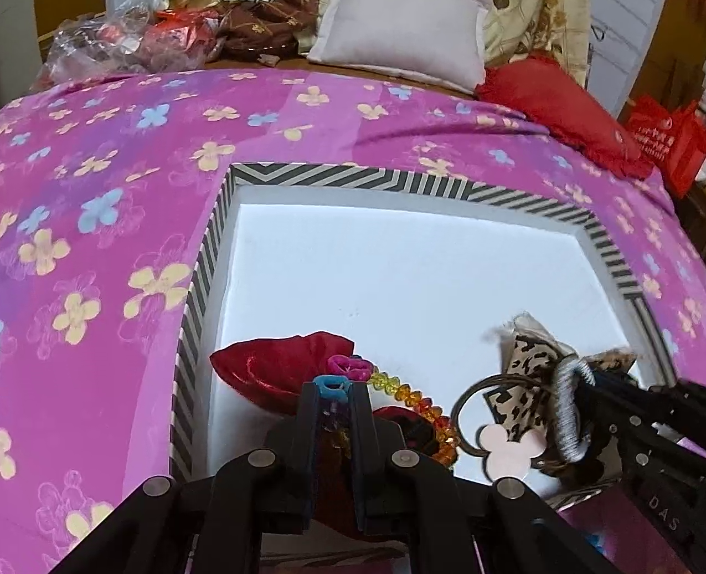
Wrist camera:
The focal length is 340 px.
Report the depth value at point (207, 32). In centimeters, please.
53.4
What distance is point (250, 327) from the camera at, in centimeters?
17.8
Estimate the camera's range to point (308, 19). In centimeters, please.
57.2
